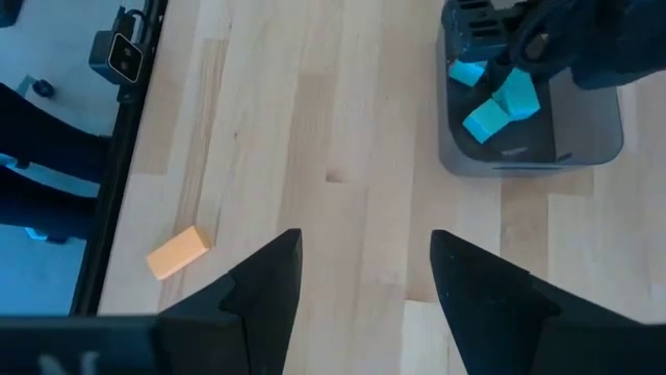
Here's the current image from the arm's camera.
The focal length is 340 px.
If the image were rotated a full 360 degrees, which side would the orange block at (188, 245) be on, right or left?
Left
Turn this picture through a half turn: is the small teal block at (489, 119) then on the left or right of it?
Left
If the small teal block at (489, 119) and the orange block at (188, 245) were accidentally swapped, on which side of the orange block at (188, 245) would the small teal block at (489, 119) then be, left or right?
Left
